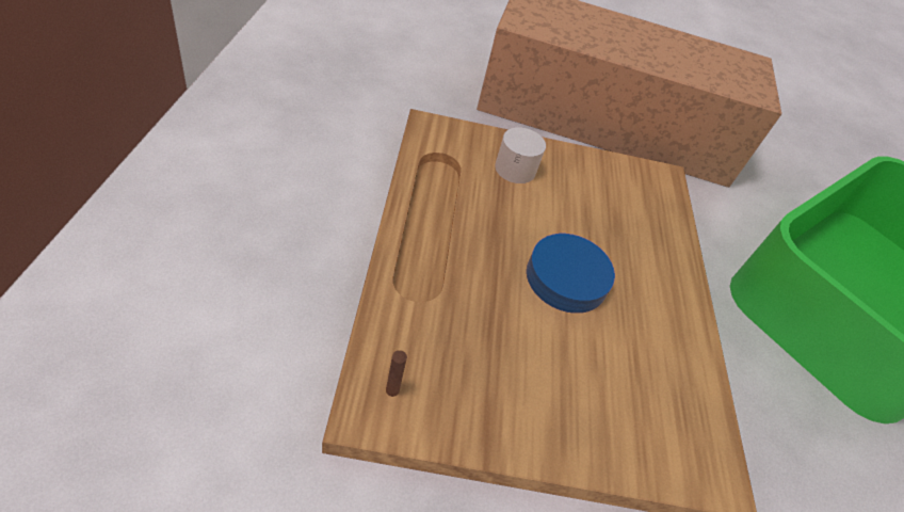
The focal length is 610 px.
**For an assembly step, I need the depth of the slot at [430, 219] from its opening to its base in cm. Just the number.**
0.6

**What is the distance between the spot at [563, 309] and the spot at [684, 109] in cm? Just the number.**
13.9

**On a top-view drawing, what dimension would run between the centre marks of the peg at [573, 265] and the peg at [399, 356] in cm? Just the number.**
9.4

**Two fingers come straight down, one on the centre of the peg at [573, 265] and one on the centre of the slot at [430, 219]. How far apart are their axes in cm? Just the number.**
6.6

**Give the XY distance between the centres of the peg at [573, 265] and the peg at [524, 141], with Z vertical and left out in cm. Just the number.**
7.0

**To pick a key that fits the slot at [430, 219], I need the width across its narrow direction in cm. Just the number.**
2.1

